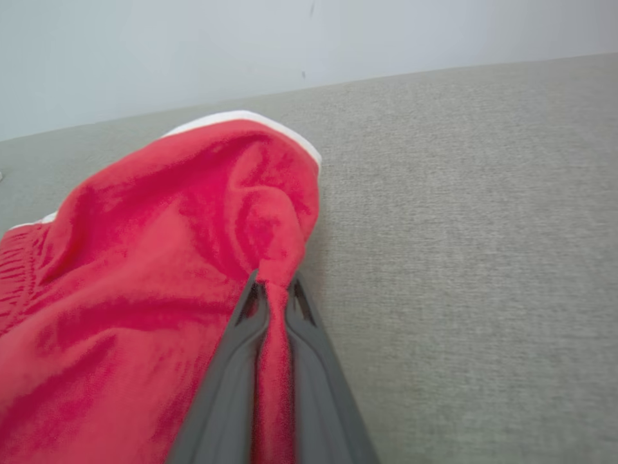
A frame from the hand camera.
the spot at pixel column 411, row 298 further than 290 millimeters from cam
No.

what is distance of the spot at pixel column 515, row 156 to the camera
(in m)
~0.187 meters.

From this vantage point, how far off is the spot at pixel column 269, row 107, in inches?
~11.1 inches.

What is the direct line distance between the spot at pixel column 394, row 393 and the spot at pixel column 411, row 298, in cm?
~3.9 centimeters.

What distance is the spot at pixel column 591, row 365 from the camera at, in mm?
~115 millimeters.

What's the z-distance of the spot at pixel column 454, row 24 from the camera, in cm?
~47.8 centimeters.

